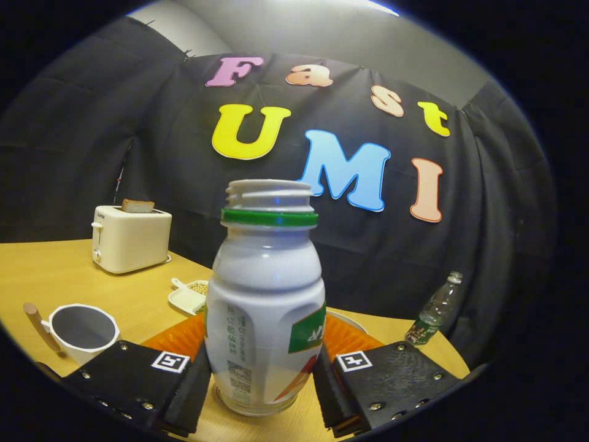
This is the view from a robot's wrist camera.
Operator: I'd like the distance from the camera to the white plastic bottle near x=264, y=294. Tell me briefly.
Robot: The camera is 0.066 metres from the white plastic bottle near x=264, y=294.
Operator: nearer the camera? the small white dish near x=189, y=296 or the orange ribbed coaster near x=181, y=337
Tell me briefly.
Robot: Should be the orange ribbed coaster.
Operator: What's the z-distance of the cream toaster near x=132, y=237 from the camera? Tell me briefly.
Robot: That's 0.329 metres.
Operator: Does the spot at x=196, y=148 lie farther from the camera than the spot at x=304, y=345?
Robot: yes
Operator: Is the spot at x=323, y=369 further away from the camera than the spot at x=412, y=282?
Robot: no
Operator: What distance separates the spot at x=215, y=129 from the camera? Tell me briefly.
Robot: The depth is 0.661 metres.
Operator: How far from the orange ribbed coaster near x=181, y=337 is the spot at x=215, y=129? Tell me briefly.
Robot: roughly 0.793 metres
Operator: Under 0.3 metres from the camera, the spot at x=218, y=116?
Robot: no
